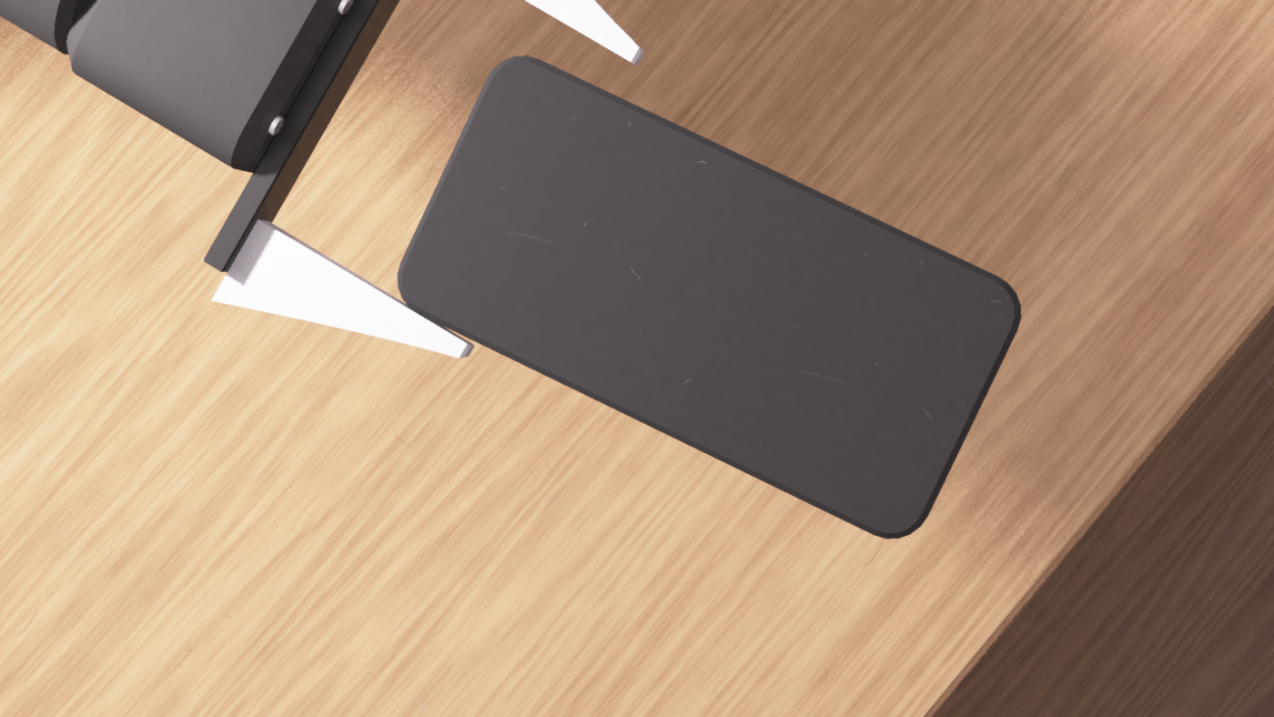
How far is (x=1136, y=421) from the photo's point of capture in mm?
1138

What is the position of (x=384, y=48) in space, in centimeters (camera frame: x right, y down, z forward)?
(-8.8, -10.8, 117.0)

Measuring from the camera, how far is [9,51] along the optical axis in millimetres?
1170

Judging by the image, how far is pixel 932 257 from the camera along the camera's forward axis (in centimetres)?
80.7

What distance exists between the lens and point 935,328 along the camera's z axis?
2.647ft

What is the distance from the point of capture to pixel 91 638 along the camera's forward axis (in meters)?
1.12

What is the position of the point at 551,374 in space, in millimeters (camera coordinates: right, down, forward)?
(-21, 4, 820)

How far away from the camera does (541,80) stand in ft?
2.69

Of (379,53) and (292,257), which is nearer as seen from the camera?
(292,257)

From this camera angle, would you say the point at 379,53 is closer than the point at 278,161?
No

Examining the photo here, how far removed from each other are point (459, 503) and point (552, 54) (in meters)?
0.16

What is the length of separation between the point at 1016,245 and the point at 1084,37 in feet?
0.26

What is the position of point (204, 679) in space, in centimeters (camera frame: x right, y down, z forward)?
(-14.5, 10.7, 112.0)

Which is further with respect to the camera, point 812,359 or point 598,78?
point 598,78

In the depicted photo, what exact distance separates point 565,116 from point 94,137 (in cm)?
38.5

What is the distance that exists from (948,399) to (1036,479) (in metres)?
0.33

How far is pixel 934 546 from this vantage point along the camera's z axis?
1129 millimetres

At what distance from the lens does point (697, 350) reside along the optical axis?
0.81m

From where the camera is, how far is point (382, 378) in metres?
1.14

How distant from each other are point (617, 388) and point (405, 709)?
328mm

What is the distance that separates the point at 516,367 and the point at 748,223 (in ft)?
1.11
